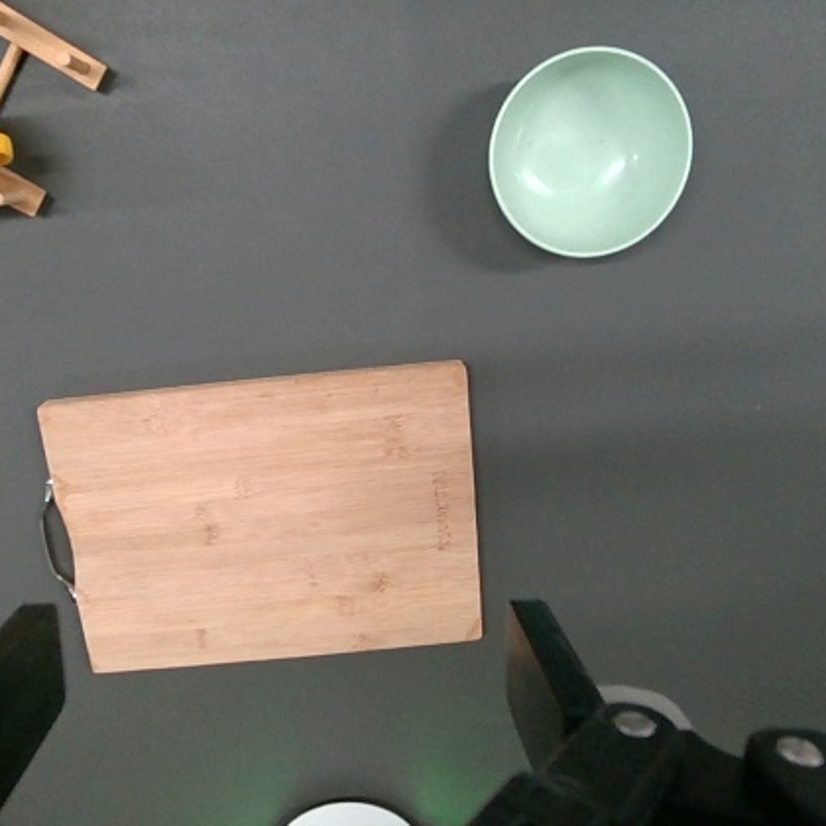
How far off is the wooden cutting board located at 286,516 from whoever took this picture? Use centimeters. 60.2 cm
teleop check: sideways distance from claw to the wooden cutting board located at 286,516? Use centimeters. left: 2.9 cm
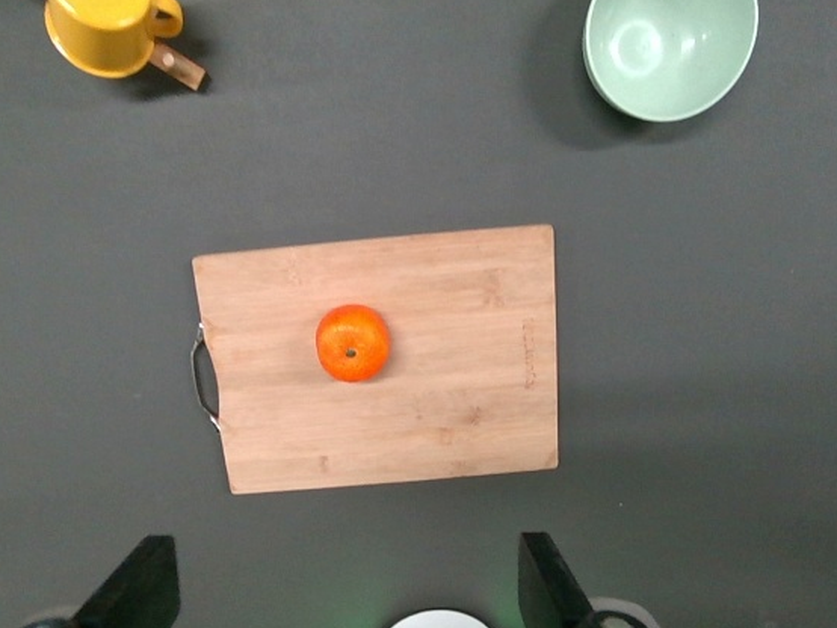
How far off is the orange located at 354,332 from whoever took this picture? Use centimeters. 49.5 cm
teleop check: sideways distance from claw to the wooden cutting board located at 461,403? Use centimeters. right: 8.1 cm
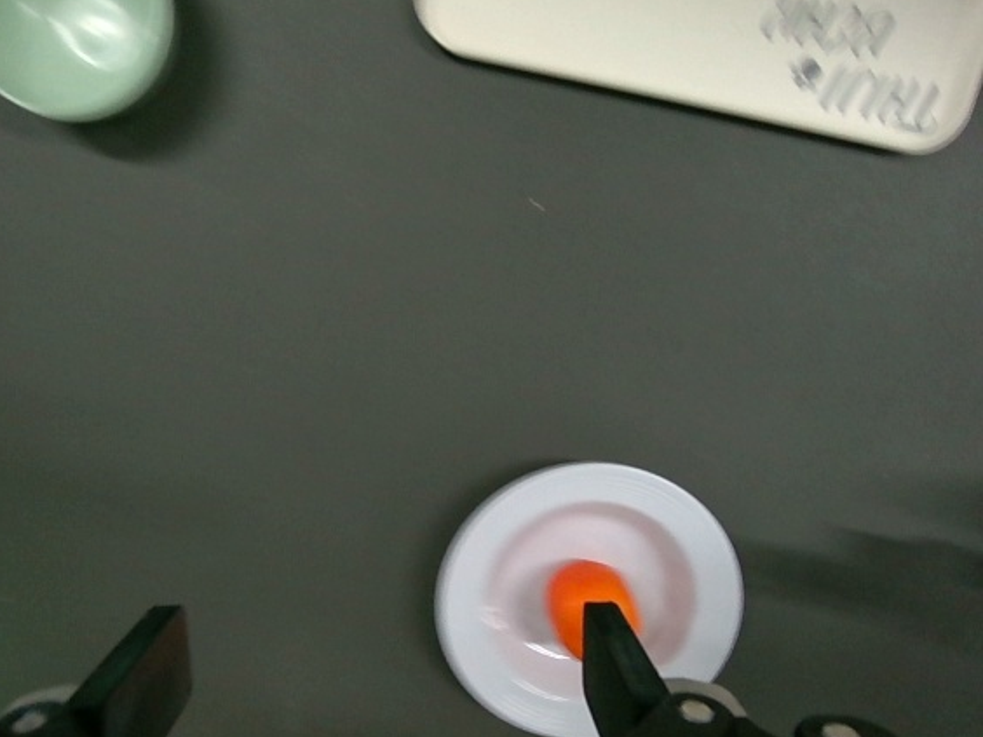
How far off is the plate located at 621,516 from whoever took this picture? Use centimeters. 50.0 cm
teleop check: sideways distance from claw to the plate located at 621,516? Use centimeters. right: 15.1 cm
